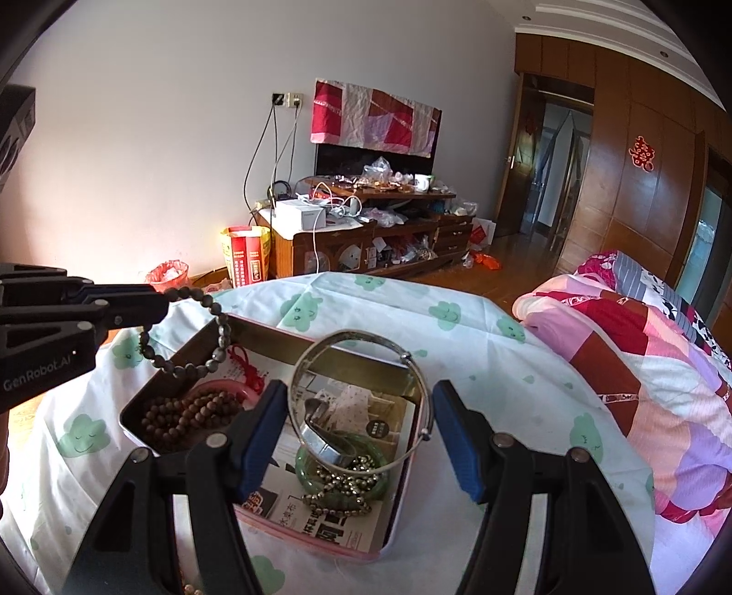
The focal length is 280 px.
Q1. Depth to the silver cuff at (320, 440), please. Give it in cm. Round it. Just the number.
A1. 16

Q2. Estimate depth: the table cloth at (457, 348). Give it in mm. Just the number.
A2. 302

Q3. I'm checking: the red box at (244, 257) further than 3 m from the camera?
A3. No

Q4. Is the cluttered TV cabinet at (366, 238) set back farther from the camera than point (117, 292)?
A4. Yes

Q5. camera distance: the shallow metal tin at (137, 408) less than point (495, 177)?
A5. Yes

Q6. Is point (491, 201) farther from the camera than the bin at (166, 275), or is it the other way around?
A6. point (491, 201)

